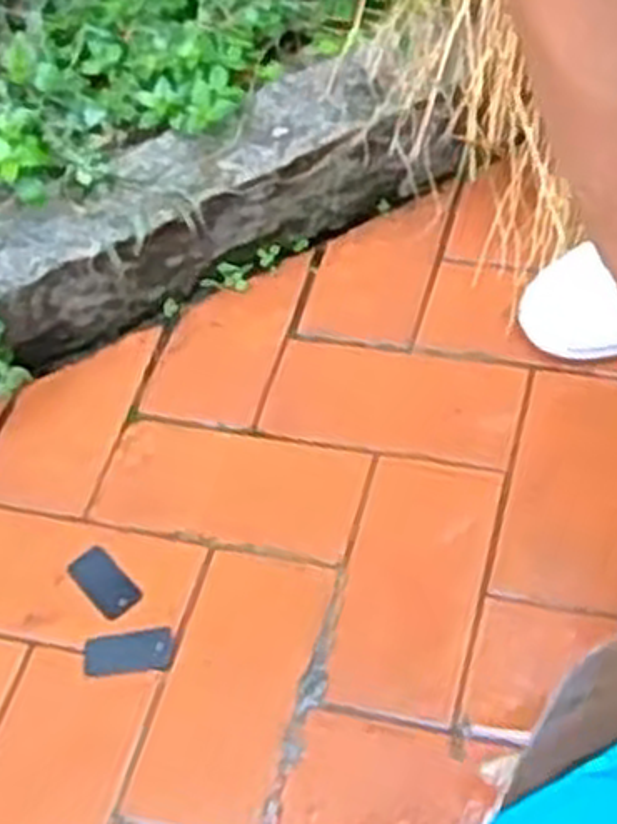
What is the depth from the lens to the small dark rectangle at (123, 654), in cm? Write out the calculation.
Edge pixels: (83, 656), (175, 648)
Physical size across the view: about 6.3 cm
Size in pixels = sqrt((175 - 83)^2 + (656 - 648)^2) = 92 px
Focal length: about 1250 px
Depth = focal length * physical size / size in pixels = 1250 * 6.3 / 92 = 85.6 cm
